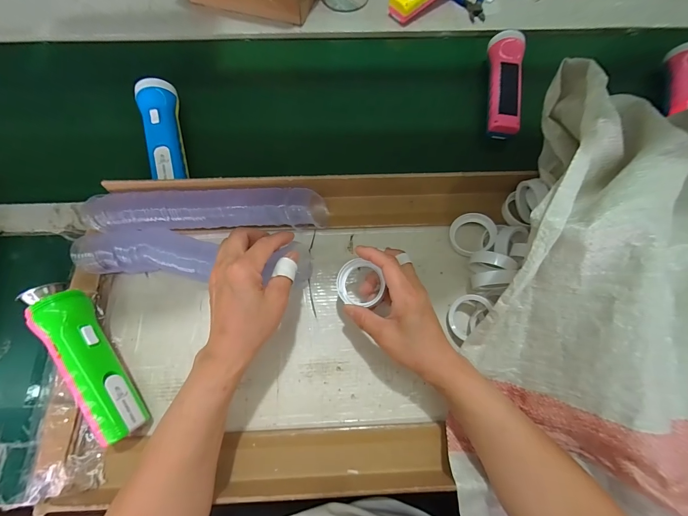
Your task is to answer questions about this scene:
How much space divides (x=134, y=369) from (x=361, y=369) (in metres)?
0.258

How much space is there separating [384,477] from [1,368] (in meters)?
0.445

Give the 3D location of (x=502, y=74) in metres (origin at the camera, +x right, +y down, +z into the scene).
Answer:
(0.236, -0.273, 0.485)

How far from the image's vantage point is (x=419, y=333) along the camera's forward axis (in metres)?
0.294

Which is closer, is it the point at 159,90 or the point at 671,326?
the point at 671,326

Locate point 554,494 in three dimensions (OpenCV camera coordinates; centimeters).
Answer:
(16.3, 18.3, 25.2)

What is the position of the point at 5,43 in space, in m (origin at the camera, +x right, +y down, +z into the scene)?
(-0.561, -0.355, 0.539)

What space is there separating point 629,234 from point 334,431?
12.61 inches

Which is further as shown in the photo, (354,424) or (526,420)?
(354,424)

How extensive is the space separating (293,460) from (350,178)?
0.322 meters

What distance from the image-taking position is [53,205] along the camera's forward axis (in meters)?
0.431

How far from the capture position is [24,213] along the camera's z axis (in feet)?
1.402

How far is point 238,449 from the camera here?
0.345m

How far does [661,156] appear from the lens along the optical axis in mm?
254

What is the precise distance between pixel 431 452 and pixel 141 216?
424 mm

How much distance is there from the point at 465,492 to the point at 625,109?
0.408 meters

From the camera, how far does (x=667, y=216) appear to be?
252mm

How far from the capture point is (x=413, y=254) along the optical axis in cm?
42.1

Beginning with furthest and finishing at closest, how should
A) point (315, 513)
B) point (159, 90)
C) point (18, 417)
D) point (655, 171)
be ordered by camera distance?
point (159, 90) → point (18, 417) → point (315, 513) → point (655, 171)

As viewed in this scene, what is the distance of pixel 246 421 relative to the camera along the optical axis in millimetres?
356

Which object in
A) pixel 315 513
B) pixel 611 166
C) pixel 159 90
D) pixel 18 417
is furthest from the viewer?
pixel 159 90

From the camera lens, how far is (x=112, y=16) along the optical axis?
535mm

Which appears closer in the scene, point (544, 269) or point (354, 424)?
point (544, 269)
